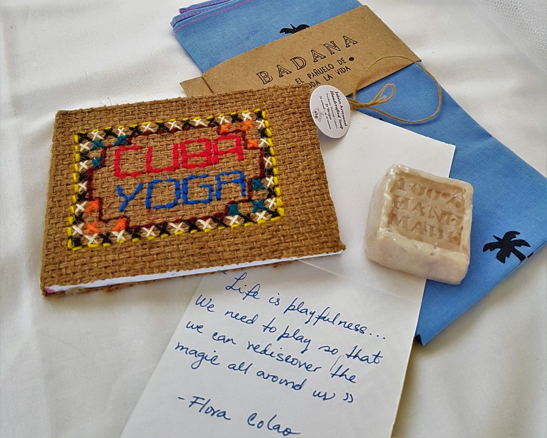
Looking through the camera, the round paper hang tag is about 35 centimeters away.
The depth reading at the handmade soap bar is 31 centimeters.
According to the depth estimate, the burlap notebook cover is 33 centimeters from the camera.
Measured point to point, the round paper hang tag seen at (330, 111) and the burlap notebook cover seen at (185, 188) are 9 centimeters apart.
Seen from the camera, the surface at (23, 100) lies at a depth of 37 centimeters.
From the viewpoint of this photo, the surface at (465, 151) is 36 centimeters away.
